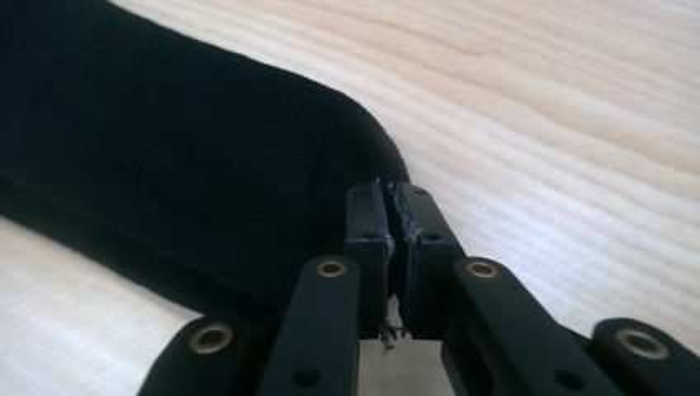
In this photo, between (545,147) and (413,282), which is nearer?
(413,282)

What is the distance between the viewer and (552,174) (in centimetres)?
12.9

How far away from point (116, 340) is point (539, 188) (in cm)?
14.4

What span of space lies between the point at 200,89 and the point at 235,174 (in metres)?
0.040

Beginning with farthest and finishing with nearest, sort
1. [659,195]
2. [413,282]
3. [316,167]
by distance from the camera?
[659,195]
[316,167]
[413,282]

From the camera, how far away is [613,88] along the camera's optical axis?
146 millimetres

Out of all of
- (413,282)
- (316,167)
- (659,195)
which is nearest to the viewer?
(413,282)

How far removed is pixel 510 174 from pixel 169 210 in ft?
0.369

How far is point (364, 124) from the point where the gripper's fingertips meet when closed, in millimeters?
30

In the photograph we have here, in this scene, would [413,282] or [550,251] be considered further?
[550,251]

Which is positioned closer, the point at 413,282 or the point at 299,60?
the point at 413,282

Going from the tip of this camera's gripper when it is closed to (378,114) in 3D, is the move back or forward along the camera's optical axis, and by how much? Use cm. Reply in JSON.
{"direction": "forward", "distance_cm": 2.3}

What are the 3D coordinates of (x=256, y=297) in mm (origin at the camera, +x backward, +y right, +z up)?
(-90, -23, -25)

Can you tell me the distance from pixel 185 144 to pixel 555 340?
105 millimetres

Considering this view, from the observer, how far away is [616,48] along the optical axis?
15.5 cm

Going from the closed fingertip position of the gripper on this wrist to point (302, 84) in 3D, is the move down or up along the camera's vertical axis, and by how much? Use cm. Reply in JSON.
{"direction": "up", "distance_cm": 4.5}

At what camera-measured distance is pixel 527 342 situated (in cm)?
5.2

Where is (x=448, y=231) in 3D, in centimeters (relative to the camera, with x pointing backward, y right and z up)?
(-7.8, 2.1, -0.7)

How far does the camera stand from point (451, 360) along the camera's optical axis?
7.2 centimetres

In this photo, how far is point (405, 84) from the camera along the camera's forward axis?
0.142 metres

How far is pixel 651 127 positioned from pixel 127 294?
0.196 m

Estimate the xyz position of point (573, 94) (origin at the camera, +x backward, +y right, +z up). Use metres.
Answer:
(-0.144, 0.091, 0.042)

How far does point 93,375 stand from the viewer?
0.099 m

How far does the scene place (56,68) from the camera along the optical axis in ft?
0.411

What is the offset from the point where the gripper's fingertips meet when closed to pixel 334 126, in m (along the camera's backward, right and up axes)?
(-0.002, -0.014, 0.029)

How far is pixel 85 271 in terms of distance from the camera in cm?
10.9

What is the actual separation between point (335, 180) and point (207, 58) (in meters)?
0.072
